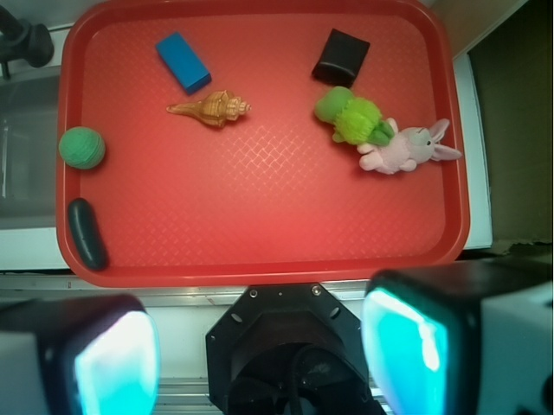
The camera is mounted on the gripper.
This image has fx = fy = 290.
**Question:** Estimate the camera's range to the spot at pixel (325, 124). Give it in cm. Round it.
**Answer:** I'd estimate 29 centimeters.

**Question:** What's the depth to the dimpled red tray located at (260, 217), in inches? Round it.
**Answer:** Roughly 11 inches.

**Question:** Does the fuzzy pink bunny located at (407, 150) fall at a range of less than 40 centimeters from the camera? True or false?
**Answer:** true

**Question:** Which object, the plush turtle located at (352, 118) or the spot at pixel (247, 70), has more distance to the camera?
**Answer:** The spot at pixel (247, 70).

